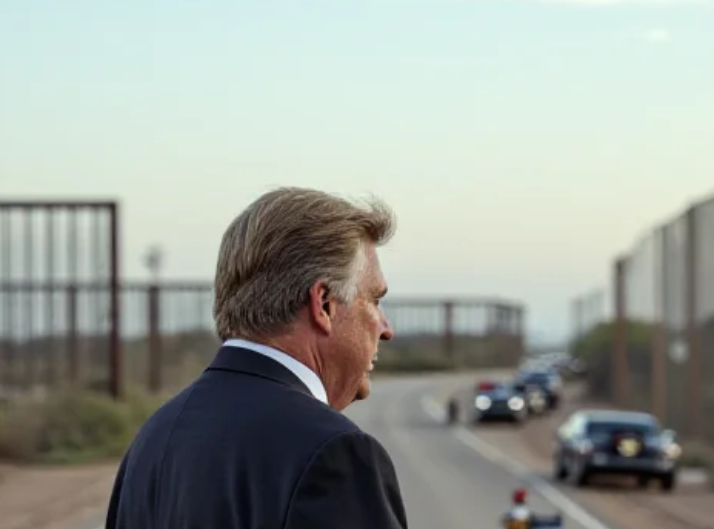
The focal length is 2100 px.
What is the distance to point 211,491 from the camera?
3388 millimetres

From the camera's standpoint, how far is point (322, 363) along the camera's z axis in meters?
3.70

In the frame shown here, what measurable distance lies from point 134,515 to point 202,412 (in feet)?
0.78

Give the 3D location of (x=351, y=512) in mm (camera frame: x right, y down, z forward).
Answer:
(-8, 387, 3263)

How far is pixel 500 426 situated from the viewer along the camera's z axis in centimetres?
7234

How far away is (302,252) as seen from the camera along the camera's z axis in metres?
3.60

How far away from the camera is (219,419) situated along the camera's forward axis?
3.48 meters

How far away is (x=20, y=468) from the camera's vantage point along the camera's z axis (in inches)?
1770

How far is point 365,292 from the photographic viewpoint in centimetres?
372

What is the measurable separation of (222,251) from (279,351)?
216 millimetres

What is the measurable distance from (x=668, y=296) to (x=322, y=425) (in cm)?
6749

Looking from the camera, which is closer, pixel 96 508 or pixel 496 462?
pixel 96 508

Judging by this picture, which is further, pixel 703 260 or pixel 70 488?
pixel 703 260

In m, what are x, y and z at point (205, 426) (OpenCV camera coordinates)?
(-0.25, 0.27, 3.50)

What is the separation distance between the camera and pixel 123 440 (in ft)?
161

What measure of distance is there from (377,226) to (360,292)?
0.40ft

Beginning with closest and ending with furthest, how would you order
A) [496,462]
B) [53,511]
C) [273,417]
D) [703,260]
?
[273,417] → [53,511] → [496,462] → [703,260]

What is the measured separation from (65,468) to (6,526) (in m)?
16.9

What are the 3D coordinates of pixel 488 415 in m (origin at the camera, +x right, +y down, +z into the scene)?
(4.50, 5.19, 71.78)

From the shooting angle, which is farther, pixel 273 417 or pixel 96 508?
pixel 96 508

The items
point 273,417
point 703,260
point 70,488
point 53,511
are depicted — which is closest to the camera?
point 273,417

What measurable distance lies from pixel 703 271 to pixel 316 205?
5702cm

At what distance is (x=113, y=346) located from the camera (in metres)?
50.4
